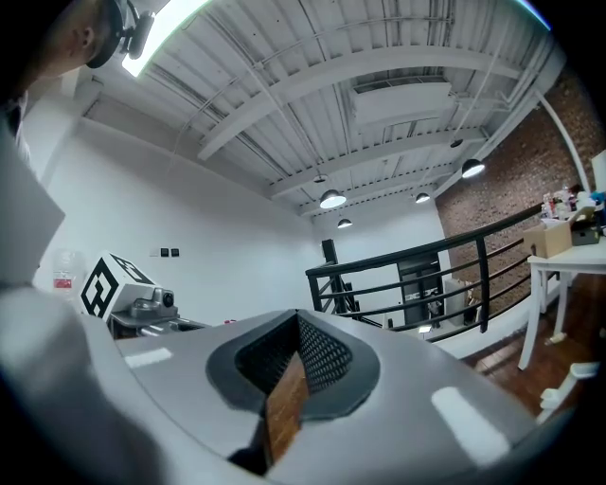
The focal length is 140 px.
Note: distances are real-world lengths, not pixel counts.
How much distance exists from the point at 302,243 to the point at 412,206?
4.92 meters

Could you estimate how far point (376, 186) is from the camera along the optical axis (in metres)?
4.14

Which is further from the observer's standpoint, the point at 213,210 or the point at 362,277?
the point at 362,277

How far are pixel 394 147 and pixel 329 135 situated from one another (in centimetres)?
140.6

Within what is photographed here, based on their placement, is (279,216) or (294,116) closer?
(294,116)

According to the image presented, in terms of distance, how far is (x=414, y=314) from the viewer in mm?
4611

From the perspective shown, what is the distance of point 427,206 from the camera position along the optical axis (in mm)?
4797

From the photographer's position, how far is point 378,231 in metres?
5.53

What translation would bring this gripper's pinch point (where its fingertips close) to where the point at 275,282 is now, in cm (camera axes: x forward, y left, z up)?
(276.6, 50.1, -85.8)

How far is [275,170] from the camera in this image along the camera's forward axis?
2809 mm

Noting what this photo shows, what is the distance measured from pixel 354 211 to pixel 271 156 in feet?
15.00

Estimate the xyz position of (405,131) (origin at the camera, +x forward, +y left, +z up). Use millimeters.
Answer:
(2027, -2081, 2112)

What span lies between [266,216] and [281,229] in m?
0.65

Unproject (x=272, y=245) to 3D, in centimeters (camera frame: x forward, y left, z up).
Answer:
(309.5, 59.9, -15.3)

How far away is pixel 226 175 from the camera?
2.18 m

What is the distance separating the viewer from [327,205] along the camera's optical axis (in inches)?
106.37

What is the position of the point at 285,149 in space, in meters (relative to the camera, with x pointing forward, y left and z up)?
(2.343, 0.255, 1.624)

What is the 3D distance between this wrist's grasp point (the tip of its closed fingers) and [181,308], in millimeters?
1813

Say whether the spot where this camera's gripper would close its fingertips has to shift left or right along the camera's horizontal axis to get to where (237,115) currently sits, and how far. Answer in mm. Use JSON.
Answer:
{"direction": "left", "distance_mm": 729}

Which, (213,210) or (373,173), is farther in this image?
(373,173)

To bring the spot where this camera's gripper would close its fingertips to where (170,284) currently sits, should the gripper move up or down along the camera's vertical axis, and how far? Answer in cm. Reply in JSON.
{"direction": "down", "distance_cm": 43.1}

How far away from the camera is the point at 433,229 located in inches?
183.67

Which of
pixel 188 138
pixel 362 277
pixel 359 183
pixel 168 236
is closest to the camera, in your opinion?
pixel 168 236

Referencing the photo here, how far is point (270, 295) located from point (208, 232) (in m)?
1.61

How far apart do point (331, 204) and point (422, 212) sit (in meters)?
5.05

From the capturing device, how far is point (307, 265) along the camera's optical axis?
4.67 meters

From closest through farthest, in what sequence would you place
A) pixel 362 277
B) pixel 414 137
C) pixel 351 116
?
pixel 351 116 → pixel 414 137 → pixel 362 277
